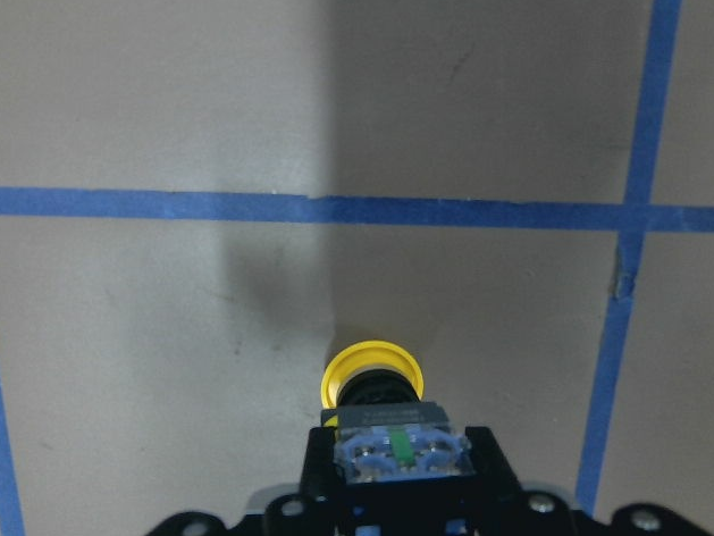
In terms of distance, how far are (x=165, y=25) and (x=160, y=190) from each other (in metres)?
0.055

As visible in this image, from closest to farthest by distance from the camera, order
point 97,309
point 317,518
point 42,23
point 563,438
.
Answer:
point 317,518
point 42,23
point 97,309
point 563,438

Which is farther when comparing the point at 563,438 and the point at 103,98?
the point at 563,438

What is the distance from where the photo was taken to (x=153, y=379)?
20.9cm

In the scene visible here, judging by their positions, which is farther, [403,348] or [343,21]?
[403,348]

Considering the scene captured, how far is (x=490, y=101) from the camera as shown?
18.7 cm

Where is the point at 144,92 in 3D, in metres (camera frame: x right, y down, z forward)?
(-0.073, -0.060, 0.180)

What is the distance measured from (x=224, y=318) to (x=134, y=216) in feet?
0.164

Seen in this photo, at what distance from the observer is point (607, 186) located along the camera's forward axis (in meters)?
0.198

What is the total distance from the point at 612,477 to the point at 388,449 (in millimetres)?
152

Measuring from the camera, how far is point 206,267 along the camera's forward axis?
0.198 metres

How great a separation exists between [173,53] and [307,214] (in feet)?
0.231

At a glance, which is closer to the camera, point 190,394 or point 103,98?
point 103,98

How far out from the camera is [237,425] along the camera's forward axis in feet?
0.712

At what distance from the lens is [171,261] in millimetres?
197

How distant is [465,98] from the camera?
186mm

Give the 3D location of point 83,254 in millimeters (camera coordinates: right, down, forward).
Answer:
(-101, -5, 194)

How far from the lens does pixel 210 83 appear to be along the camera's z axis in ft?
0.593

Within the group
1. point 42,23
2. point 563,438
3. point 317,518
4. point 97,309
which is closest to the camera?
point 317,518

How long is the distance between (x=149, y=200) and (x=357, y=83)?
0.086m

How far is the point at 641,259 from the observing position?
207 millimetres

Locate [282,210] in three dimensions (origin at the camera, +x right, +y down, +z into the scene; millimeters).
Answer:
(-28, -21, 194)

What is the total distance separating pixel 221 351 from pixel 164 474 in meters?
0.062
